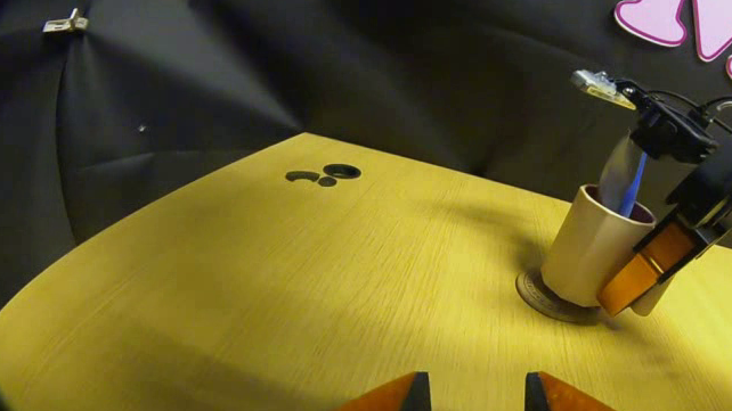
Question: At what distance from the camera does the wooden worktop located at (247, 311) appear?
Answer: 25.3 cm

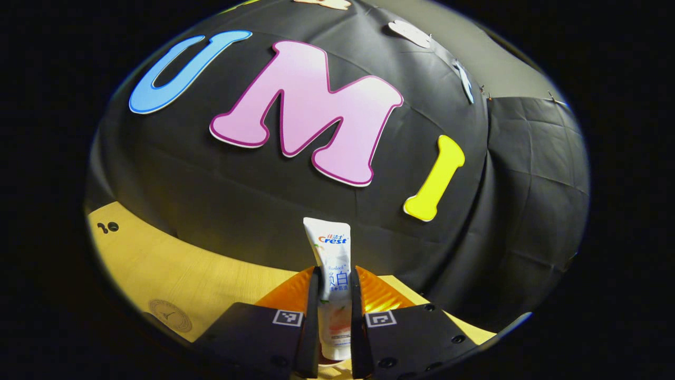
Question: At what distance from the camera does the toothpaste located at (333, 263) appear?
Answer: 12.1 cm

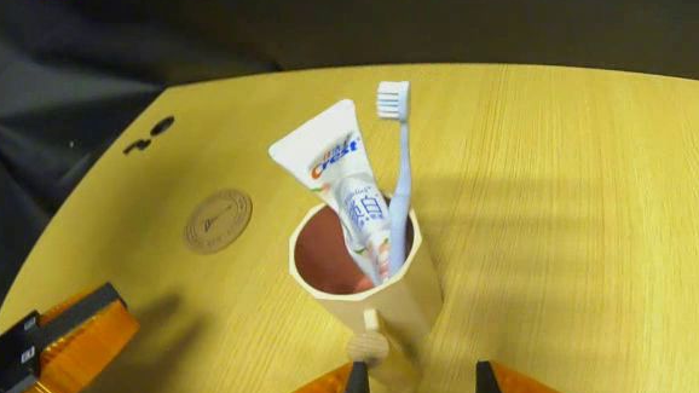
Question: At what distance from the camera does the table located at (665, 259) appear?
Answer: 21.3 cm

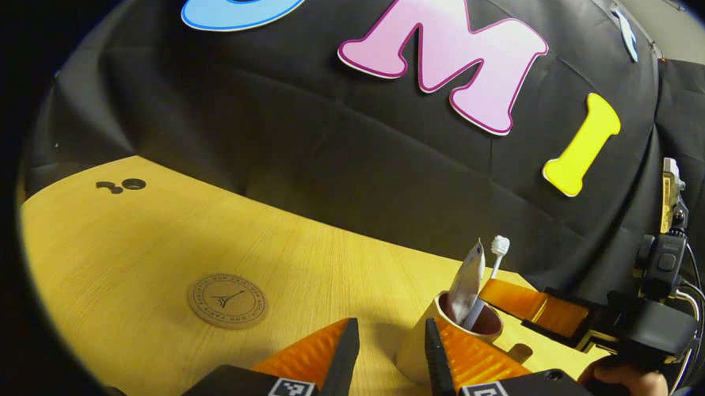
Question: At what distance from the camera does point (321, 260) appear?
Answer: 39.8 cm

